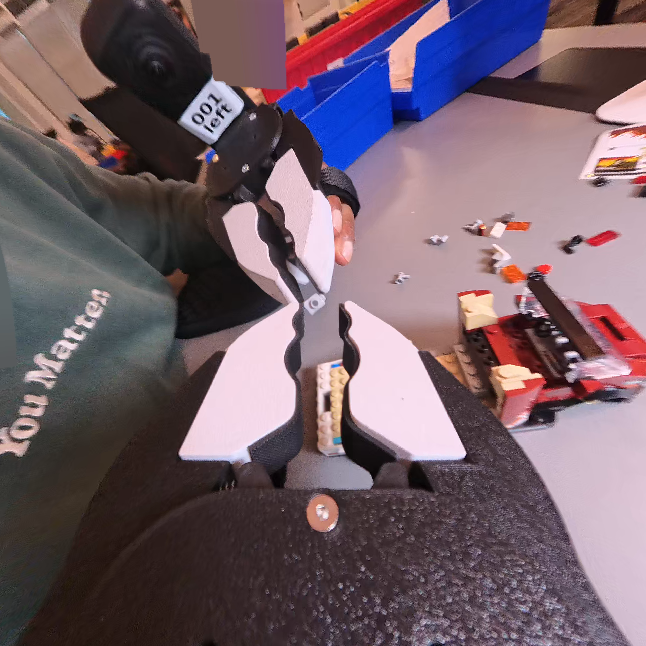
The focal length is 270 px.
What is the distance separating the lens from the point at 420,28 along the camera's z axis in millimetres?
542

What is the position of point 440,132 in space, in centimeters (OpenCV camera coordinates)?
(17.9, -29.0, 41.3)

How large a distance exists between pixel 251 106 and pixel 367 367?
21.2cm

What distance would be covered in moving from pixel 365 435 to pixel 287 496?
2.4 cm

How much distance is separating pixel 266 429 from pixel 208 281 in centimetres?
34.9

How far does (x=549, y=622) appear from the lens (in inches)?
1.50

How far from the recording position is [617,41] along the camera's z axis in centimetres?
37.3

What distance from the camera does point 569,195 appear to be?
24.6 centimetres

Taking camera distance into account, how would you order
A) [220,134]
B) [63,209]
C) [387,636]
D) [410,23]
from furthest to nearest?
1. [410,23]
2. [63,209]
3. [220,134]
4. [387,636]

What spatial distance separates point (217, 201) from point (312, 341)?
0.141 meters

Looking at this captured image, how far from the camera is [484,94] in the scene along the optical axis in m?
0.435

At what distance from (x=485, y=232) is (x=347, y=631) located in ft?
0.974

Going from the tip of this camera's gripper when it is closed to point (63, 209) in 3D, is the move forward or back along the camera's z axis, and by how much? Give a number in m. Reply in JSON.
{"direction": "forward", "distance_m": 0.102}

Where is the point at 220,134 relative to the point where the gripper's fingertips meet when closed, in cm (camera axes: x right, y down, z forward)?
(-7.5, -13.0, 5.5)

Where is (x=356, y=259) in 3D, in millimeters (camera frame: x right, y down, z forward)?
(39, -73, 310)

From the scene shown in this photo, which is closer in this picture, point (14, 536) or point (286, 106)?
point (14, 536)

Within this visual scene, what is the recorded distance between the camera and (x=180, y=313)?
0.350 m

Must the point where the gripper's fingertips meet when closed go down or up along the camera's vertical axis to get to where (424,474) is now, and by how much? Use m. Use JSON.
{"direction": "down", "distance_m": 0.042}

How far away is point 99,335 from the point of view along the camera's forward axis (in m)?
0.222

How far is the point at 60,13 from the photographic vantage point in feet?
13.889

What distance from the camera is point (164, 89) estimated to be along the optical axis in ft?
0.509

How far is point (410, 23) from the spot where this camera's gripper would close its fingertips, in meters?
0.735

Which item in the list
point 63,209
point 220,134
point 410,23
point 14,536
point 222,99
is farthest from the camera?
point 410,23

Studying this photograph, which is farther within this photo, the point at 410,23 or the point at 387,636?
the point at 410,23

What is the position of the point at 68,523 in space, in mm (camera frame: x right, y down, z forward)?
(-149, 117, 159)

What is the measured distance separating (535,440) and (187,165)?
123.5 centimetres

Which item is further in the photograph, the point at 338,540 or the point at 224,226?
the point at 224,226
